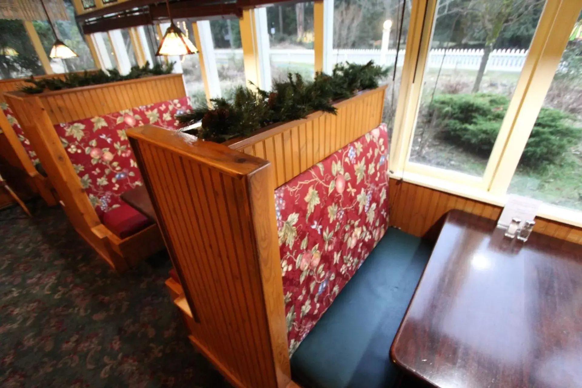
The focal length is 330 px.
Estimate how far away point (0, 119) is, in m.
2.629
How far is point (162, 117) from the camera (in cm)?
229.2
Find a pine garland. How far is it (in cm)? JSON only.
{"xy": [280, 102], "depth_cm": 111.0}
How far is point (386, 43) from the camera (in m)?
1.664
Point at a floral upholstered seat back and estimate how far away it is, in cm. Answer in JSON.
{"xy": [330, 227], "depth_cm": 127.4}
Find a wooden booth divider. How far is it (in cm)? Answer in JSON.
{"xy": [62, 166], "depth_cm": 185.1}
